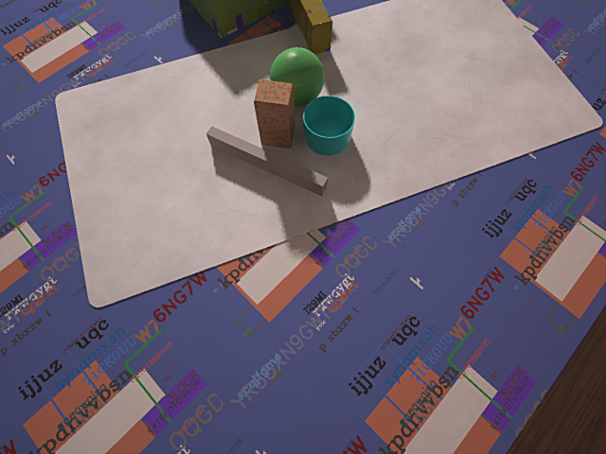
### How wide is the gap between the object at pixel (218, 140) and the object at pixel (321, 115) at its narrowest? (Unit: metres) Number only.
0.03

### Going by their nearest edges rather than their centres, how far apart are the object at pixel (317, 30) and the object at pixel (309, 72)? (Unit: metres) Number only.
0.03

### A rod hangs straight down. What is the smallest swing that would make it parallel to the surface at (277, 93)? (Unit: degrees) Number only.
90

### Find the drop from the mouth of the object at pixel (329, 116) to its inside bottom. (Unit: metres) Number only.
0.03

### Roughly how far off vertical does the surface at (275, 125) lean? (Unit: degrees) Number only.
0

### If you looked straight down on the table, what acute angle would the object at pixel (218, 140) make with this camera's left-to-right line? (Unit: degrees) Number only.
27

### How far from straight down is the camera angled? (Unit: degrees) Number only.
22

